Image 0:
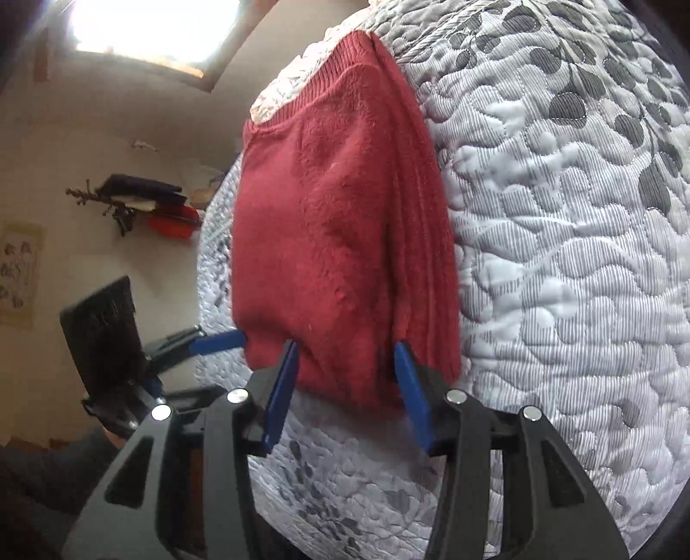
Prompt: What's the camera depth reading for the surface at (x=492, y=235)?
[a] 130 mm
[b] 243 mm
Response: [a] 130 mm

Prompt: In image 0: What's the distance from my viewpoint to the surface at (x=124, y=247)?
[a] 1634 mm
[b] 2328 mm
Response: [a] 1634 mm

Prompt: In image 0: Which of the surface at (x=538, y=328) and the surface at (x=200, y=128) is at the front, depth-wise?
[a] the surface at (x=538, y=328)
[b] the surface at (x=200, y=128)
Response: [a] the surface at (x=538, y=328)

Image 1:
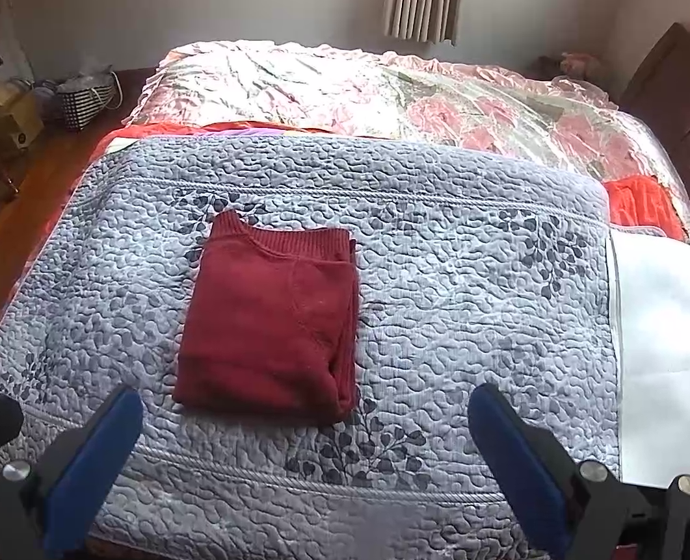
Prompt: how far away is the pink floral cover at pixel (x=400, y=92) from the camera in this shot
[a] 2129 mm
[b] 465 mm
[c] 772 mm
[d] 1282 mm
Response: [d] 1282 mm

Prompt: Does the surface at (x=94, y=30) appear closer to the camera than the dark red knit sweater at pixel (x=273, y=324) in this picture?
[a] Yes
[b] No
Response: [b] No

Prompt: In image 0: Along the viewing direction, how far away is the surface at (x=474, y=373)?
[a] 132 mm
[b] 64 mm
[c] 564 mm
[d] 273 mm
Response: [a] 132 mm

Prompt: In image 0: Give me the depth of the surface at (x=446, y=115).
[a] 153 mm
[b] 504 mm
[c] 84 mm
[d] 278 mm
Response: [a] 153 mm

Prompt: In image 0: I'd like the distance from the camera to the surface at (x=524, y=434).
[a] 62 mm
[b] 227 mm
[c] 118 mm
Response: [a] 62 mm

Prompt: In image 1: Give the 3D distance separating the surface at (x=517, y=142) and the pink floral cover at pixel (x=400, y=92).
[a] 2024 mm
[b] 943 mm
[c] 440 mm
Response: [c] 440 mm

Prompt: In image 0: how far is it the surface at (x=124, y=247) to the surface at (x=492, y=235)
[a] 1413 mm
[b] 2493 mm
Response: [b] 2493 mm

